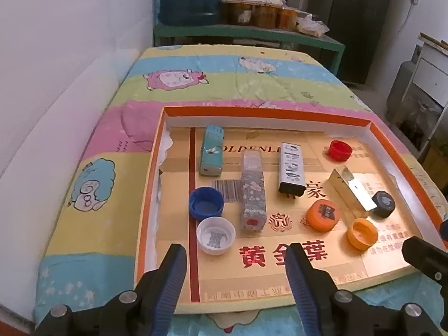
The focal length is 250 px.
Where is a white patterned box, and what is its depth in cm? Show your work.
Position in the image: (292, 166)
Edges: (278, 169), (304, 169)
Span in pixels = 304 − 278 = 26 px
True span ≈ 2.7 cm
Distance = focal length × true span / span in pixels = 250 × 2.7 / 26 = 26.0 cm
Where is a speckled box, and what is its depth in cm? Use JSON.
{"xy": [252, 192], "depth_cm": 21.0}
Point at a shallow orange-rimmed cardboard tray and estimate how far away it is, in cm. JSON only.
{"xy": [264, 112], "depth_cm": 30.3}
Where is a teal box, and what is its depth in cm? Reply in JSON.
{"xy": [210, 150], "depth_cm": 25.1}
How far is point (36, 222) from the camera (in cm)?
16.4
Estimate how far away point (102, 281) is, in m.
0.160
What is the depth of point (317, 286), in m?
0.084
